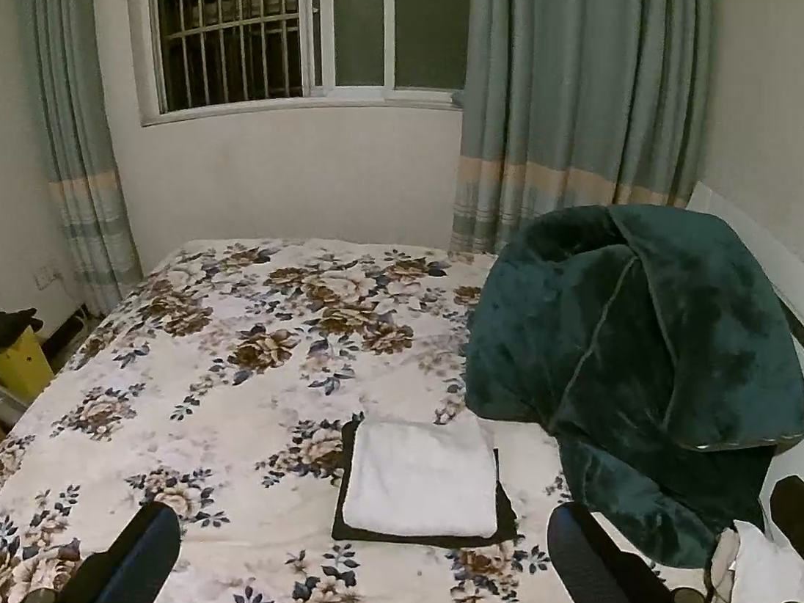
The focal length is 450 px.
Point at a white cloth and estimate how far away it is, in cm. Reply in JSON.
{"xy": [417, 477], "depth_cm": 74.9}
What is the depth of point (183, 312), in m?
1.169
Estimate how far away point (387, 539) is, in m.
0.677
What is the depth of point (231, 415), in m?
0.873
